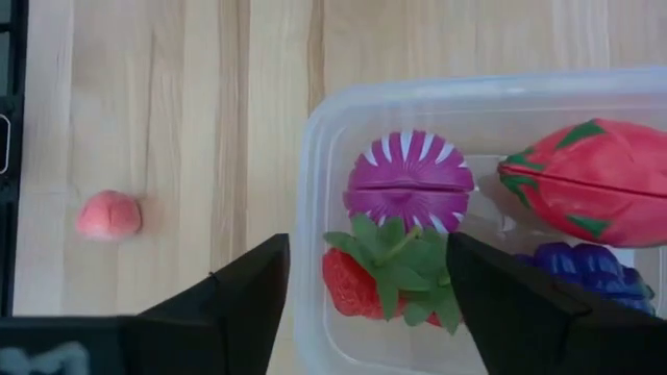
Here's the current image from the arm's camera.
In this image, which is closer: the strawberry at 380,275 or the container at 314,209?

The strawberry

Need the farther of pixel 45,20 and pixel 517,118 from the camera.

Pixel 45,20

Of pixel 553,206 and pixel 396,21, is the latter farther from the camera? Write 1 for yes and 0 for no.

1

When you look at this picture and think about how far things are from the camera, which would you say is nearer, pixel 119,139 or pixel 467,41?

Pixel 467,41

Using depth, how far is the strawberry at 380,275 from pixel 396,21? Report lengths in cm. A rough figure will do.

Approximately 14 cm

So how far away from us is pixel 486,216 in this picture? Report lengths in cm. A rough figure will do.

Approximately 16 cm

